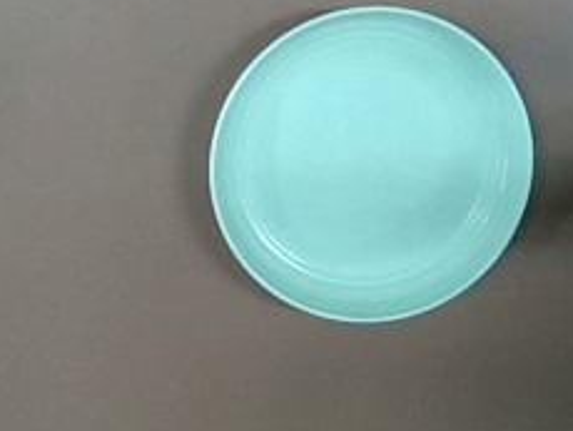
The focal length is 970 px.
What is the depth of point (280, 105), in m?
0.602
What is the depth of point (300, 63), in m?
0.595
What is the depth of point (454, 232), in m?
0.613
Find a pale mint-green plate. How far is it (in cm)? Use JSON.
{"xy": [374, 133], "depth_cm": 60.6}
